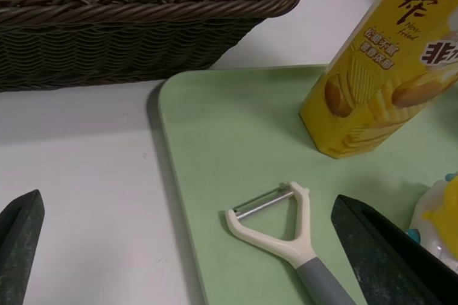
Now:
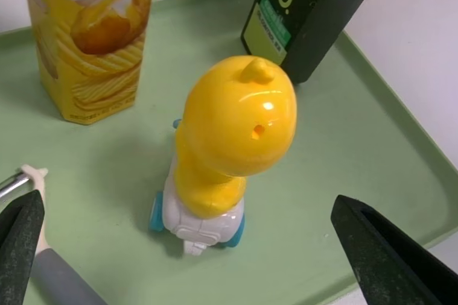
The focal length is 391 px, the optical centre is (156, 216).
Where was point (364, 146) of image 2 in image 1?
out of view
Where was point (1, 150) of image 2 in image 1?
[267, 165]
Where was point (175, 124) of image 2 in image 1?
[411, 174]
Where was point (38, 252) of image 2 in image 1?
[309, 259]
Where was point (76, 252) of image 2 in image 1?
[327, 265]
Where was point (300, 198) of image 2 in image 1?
out of view
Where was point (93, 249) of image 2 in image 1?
[341, 266]
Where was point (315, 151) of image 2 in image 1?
out of view
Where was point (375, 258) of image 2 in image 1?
on the gripper
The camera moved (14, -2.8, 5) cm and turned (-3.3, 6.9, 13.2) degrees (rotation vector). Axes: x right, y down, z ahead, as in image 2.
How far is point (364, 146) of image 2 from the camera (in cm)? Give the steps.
Match in image 1: out of view, so can't triangulate
Depth by eye ≈ 30.6 cm
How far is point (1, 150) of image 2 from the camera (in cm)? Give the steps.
Match in image 1: (267, 165)
Lens distortion: small
With the camera's turn undone = (267, 165) rotated by (3.3, -6.9, -13.2) degrees = (202, 125)
Shift in x = 202 - 1 = 201 px
Pixels from centre = 202 - 156 = 46 px
Depth = (focal length * move right - pixels from centre * move ahead) / shift = (391 * 14 - 46 * 5) / 201 = (5474 - 230) / 201 = 5244 / 201 = 26.1 cm
